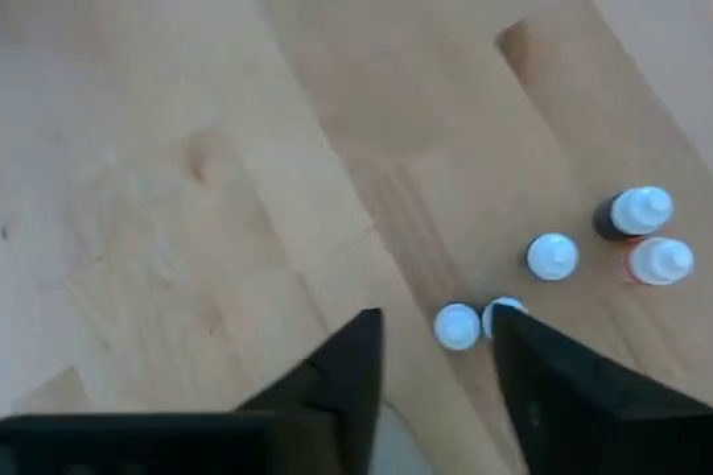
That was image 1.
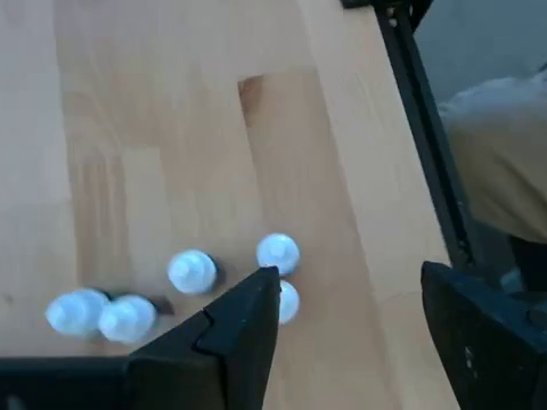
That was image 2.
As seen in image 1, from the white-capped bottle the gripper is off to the left.
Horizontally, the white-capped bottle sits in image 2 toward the left.
